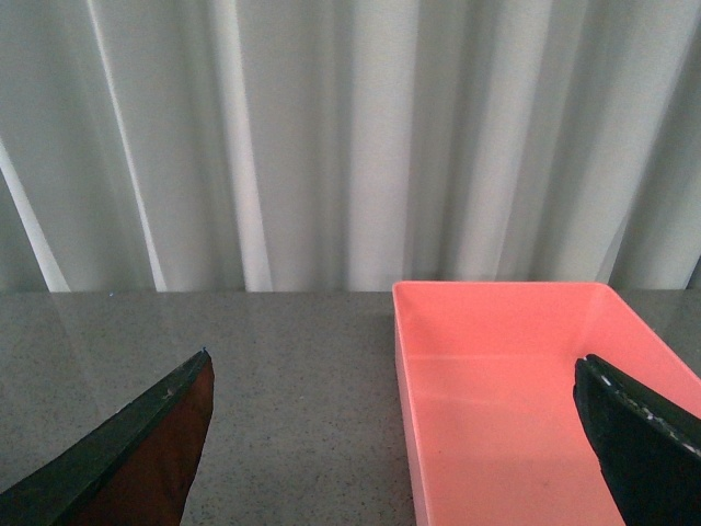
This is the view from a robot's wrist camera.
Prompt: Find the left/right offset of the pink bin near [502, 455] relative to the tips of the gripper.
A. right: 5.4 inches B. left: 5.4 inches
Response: A

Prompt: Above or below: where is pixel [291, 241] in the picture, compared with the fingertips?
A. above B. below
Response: A

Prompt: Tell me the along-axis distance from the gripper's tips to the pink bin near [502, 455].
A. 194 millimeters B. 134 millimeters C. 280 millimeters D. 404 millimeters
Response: A

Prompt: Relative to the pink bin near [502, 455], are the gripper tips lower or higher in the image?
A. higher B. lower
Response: A

